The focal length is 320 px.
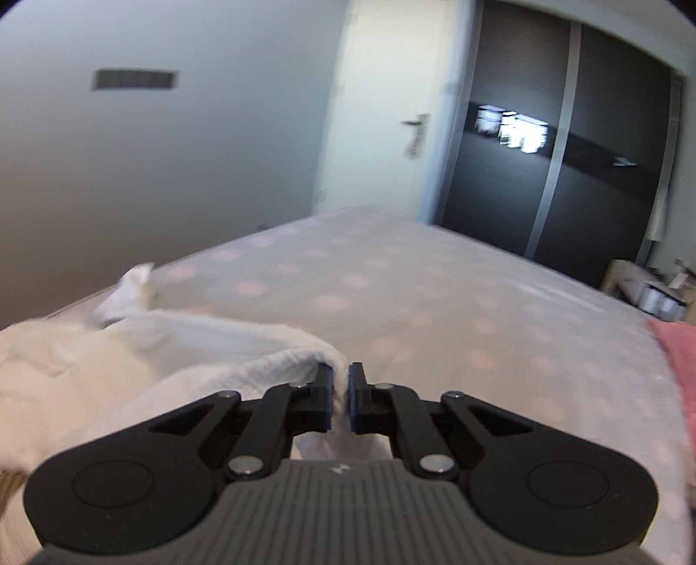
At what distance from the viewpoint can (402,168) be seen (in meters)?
2.342

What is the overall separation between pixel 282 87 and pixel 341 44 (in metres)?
0.815

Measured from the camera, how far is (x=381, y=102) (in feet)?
7.259

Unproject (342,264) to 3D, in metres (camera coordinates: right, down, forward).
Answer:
(-0.005, -0.076, 0.894)

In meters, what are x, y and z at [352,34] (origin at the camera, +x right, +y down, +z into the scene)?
(0.064, -2.116, 2.054)

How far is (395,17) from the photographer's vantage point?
6.091 feet

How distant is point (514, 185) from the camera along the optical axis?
2047 mm

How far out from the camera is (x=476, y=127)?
201.4 cm

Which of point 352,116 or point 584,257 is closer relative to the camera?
point 584,257

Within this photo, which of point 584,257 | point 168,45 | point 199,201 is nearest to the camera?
point 168,45

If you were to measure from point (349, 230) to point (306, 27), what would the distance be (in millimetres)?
1683

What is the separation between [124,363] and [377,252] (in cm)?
82.3

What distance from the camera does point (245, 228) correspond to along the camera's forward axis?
2090 mm

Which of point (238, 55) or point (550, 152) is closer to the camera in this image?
point (238, 55)

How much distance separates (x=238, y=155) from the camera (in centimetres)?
176.0

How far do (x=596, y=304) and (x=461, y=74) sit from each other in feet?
6.100

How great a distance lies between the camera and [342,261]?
3.020ft

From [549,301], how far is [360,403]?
3.606 feet

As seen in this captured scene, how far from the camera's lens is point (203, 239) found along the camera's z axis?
178.9cm

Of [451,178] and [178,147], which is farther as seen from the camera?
[451,178]

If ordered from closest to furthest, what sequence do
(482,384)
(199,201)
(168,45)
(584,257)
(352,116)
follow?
1. (482,384)
2. (168,45)
3. (199,201)
4. (584,257)
5. (352,116)

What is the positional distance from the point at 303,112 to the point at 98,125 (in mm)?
1493

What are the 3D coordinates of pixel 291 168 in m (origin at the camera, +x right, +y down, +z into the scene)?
(-0.386, -0.911, 2.258)
